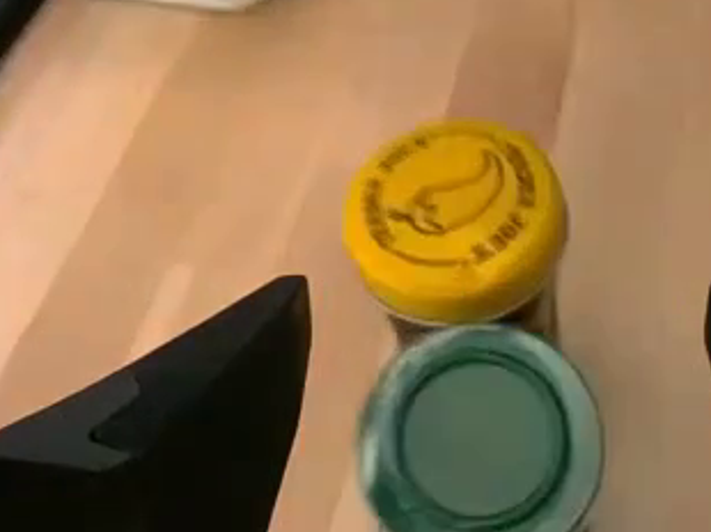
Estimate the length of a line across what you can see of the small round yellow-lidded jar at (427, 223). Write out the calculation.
Real span ≈ 4.8 cm
Endpoints: (342, 223), (565, 223)
Span in the image = 565 - 342 = 223 px
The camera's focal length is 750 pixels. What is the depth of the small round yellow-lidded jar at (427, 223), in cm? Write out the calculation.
Depth = focal length × real span / span in the image = 750 × 4.8 / 223 = 16.1 cm
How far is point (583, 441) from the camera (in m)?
0.130
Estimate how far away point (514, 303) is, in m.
0.153
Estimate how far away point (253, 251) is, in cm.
29.1
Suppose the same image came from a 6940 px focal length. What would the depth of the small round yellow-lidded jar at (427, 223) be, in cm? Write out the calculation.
Depth = focal length × real span / span in the image = 6940 × 4.8 / 223 = 149.4 cm
